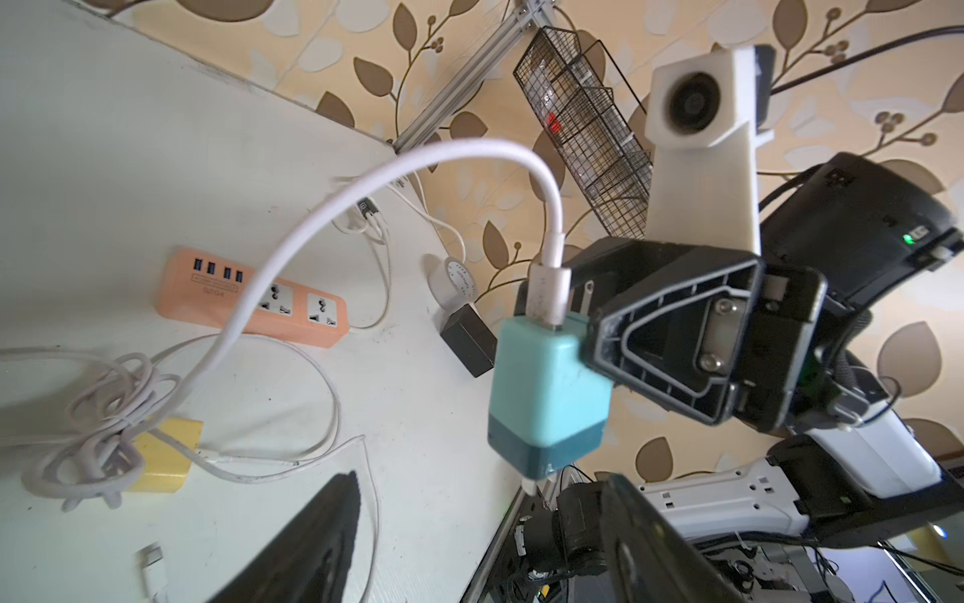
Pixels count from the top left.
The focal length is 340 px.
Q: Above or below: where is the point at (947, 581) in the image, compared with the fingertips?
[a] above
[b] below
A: b
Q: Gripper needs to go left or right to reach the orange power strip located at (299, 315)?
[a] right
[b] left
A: b
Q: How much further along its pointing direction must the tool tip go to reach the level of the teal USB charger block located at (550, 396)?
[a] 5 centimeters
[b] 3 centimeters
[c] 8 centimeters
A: b
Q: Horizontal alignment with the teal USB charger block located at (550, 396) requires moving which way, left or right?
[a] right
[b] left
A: a
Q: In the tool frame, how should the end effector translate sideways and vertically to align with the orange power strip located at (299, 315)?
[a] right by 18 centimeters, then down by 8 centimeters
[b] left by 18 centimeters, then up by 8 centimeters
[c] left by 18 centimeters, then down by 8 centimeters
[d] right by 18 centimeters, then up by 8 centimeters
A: c
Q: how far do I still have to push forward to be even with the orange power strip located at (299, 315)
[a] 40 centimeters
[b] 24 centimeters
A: b
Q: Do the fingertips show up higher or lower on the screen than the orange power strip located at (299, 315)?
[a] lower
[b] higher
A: a
